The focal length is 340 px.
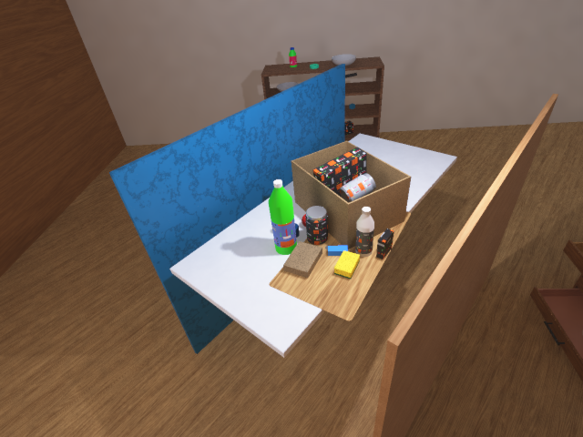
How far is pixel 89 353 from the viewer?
191.6cm

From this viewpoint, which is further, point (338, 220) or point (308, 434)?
point (308, 434)

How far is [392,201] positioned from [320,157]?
40.3 cm

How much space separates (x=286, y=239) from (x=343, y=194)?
297mm

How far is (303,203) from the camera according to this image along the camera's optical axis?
1.54m

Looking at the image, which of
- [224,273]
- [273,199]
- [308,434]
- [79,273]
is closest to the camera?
[273,199]

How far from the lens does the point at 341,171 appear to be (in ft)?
4.51

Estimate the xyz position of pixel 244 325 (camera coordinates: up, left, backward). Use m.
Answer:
(-0.349, 0.153, -1.120)

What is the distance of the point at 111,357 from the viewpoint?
188.6 cm

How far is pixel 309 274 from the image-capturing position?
1.24 meters

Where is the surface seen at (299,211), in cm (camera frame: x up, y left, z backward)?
(3.1, -3.5, -156.2)

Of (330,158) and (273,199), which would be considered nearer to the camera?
(273,199)

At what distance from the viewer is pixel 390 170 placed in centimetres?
139.3

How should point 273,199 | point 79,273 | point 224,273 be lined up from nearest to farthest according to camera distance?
point 273,199 < point 224,273 < point 79,273

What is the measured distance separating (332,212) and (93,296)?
180.8 cm

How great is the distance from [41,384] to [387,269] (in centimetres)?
204.4

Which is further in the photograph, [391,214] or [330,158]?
[330,158]

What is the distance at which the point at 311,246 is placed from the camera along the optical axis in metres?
1.33

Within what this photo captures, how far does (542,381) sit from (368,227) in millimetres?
1212

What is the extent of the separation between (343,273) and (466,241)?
0.48m

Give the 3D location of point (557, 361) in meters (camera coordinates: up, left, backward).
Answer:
(-0.693, -1.288, -1.658)

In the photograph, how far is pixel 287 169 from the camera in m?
1.90

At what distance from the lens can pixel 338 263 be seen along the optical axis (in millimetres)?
1240
